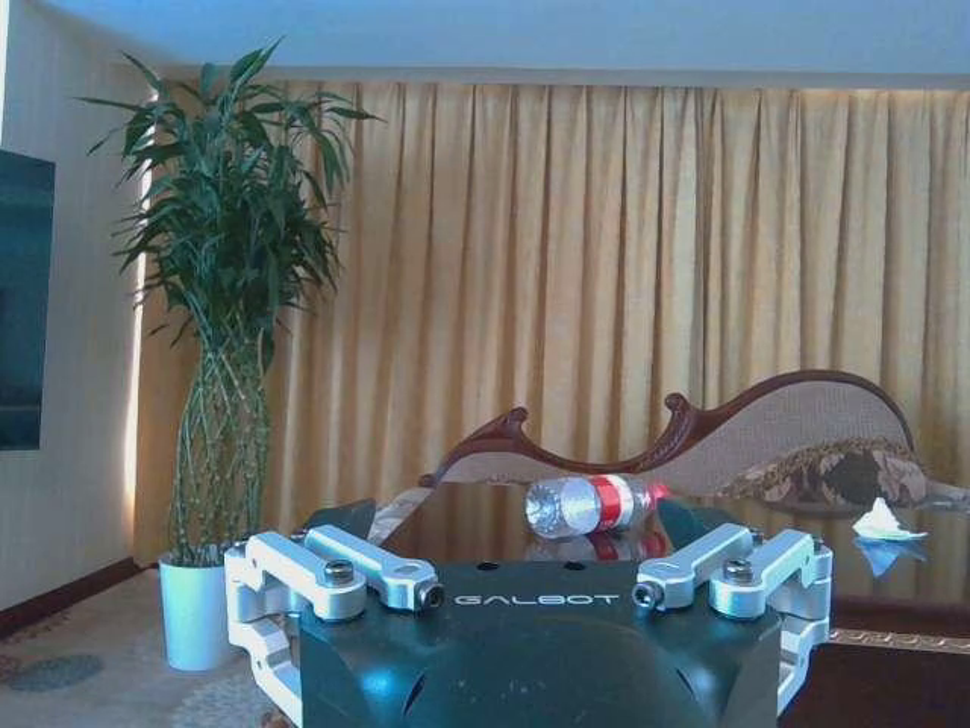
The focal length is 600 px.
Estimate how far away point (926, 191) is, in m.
2.560
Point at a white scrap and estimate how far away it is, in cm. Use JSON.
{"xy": [887, 524], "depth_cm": 69.5}
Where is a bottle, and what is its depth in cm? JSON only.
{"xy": [591, 505], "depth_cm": 65.1}
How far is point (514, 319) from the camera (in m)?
2.642
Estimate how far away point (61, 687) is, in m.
1.789
